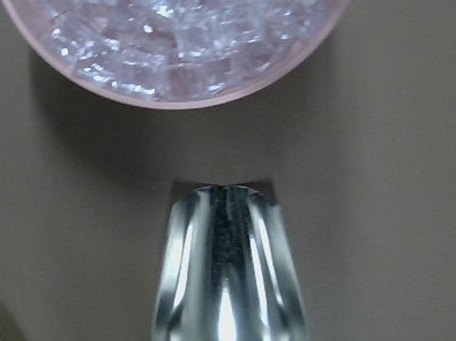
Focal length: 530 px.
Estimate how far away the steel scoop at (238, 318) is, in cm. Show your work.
Real size ~ 9.7 cm
Edges: (154, 318), (306, 318)
Size in pixels = 306 - 154 = 152 px
Depth = focal length * real size / size in pixels = 530 * 9.7 / 152 = 33.8 cm
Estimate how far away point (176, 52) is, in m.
0.298
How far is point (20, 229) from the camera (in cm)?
37.9
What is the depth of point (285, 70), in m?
0.270
